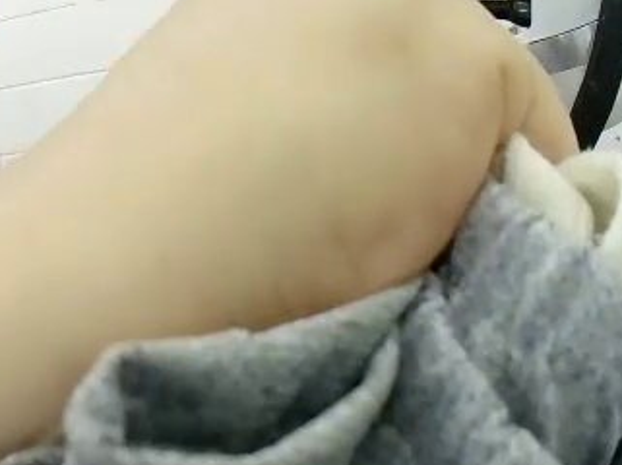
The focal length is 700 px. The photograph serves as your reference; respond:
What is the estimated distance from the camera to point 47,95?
1.808m

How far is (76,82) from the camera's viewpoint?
178.3 centimetres

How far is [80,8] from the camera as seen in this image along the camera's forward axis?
1722mm

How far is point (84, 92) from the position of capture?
1789mm
